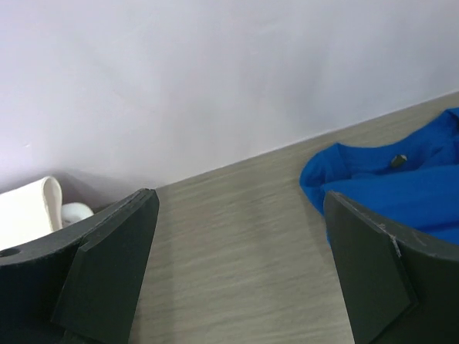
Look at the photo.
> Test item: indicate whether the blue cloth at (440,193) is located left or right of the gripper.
Right
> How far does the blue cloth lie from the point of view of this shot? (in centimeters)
24.9 centimeters
